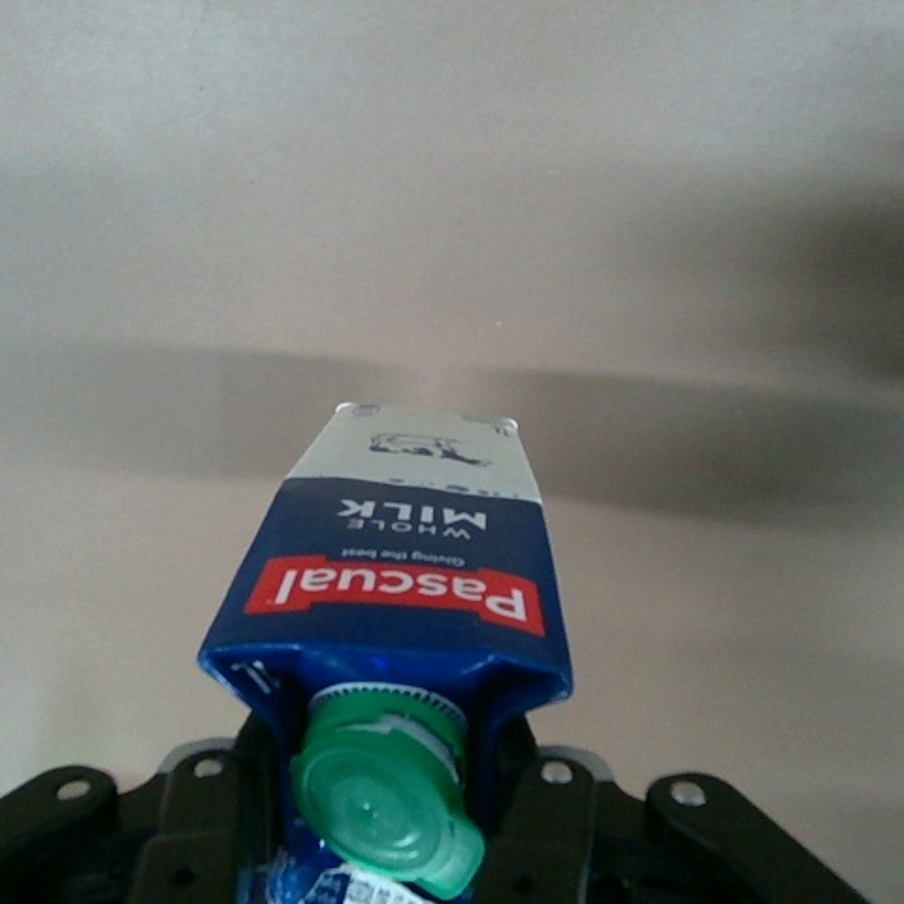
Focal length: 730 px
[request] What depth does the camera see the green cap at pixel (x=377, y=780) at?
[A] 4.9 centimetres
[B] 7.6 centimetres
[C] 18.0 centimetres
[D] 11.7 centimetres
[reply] [D]
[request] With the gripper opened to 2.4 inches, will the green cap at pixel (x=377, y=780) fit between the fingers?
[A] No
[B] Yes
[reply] [B]
